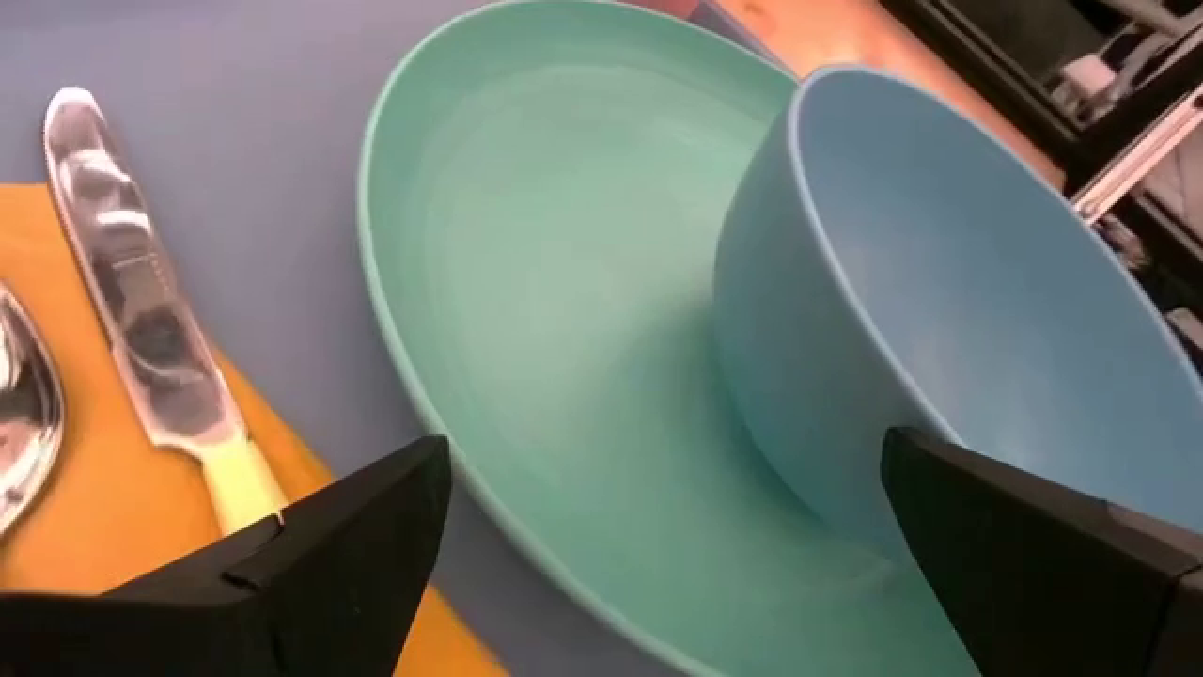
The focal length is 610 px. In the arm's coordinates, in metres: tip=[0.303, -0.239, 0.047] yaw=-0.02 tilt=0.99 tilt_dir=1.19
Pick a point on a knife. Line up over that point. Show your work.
Knife: pixel (141, 320)
Spot straight below the gripper: (552, 518)
Error right in the picture: about -0.093 m
Error up in the picture: about 0.028 m
Picture right, in the arm's axes = (cos(yaw), sin(yaw)) = (cos(-0.02), sin(-0.02)) = (1.000, -0.020)
Picture up, in the arm's axes = (-sin(yaw), cos(yaw)) = (0.020, 1.000)
Move = error right * picture right + error up * picture up = -0.093 * (1.000, -0.020) + 0.028 * (0.020, 1.000) = (-0.092, 0.030) m
Target = tip + move = (0.303, -0.239) + (-0.092, 0.030) = (0.211, -0.209) m
Length of the move = sqrt((-0.092)^2 + 0.030^2) = 0.097 m
Lined up before the move (within 0.02 m)? 0.097 >= 0.02, so no
